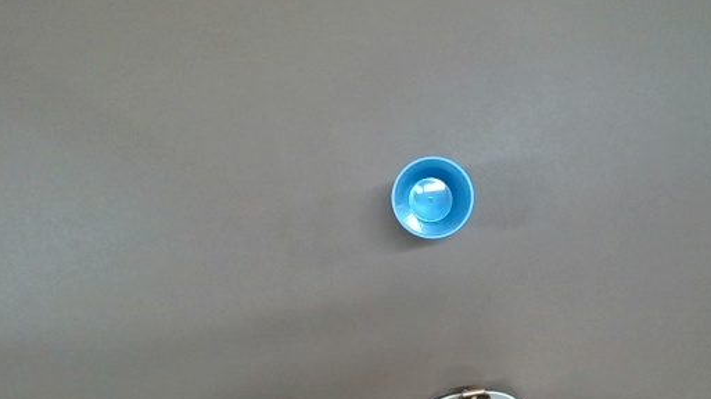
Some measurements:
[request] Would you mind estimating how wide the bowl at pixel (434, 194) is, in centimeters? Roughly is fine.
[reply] 9 cm or so.
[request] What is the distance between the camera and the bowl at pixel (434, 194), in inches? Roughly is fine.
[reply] 24 in from the camera.
